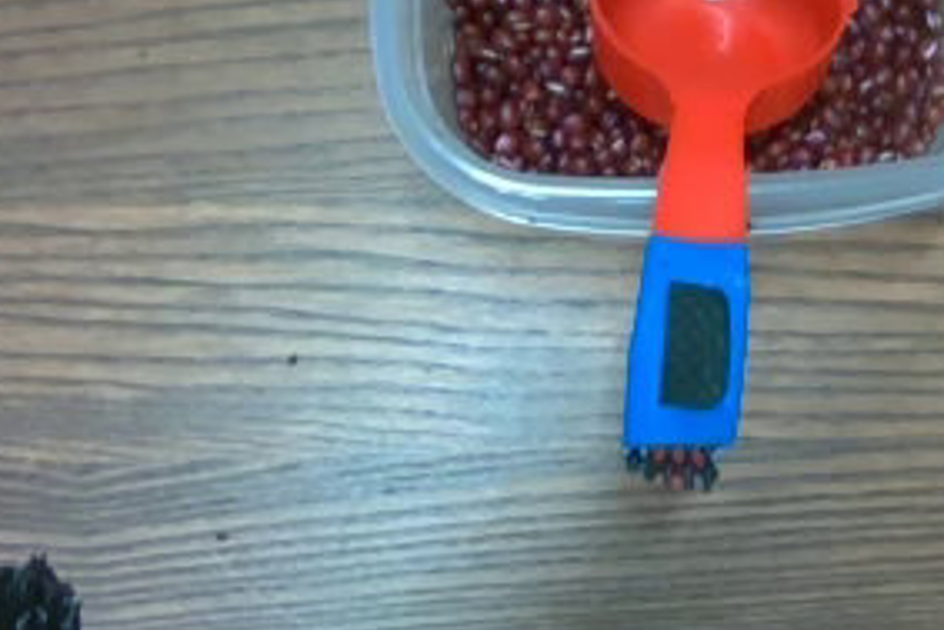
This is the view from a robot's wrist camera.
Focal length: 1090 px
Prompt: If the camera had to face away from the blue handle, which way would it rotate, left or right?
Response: left

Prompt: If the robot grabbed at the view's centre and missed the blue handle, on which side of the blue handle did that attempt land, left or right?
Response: left

